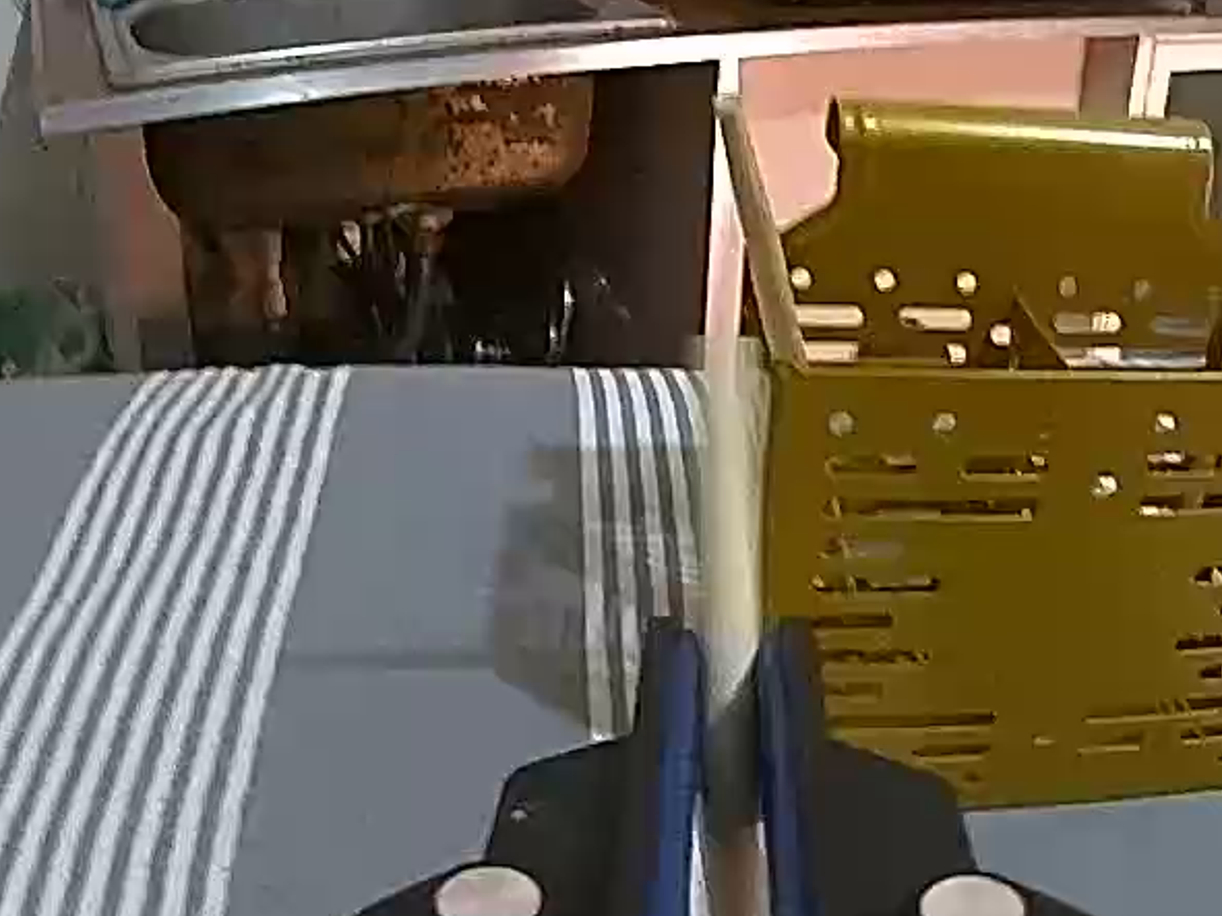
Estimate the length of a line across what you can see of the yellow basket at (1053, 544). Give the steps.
Physical span ≈ 18.3 cm
Edges: (1050, 803), (1090, 120)
Span in the image = √((1090 − 1050)² + (803 − 120)²) = 684 px
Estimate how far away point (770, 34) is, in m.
1.181
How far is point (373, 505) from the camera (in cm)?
42.1
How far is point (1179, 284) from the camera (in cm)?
34.5
